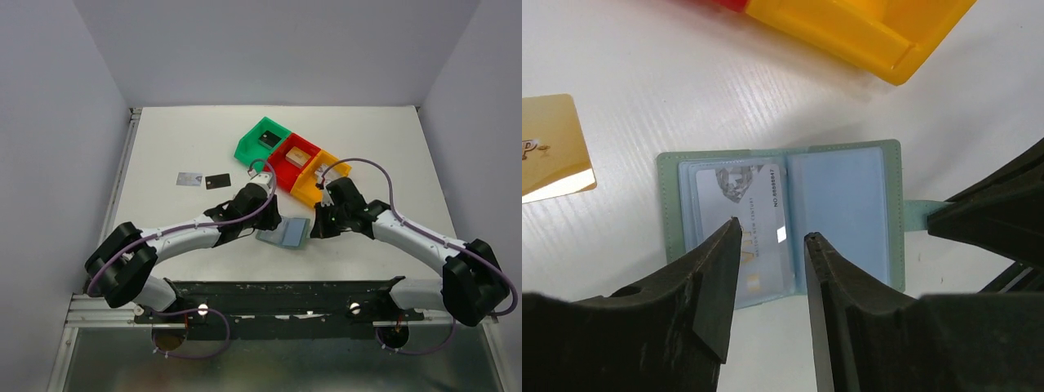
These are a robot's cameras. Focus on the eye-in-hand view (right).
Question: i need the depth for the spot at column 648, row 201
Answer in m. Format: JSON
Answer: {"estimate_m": 0.191}

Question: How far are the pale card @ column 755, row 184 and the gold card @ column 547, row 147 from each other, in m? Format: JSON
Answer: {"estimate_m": 0.118}

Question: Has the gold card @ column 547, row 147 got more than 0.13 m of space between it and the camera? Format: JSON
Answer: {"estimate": true}

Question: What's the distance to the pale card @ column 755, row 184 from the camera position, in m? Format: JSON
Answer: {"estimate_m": 0.212}

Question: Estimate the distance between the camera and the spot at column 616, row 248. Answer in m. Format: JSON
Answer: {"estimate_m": 0.186}

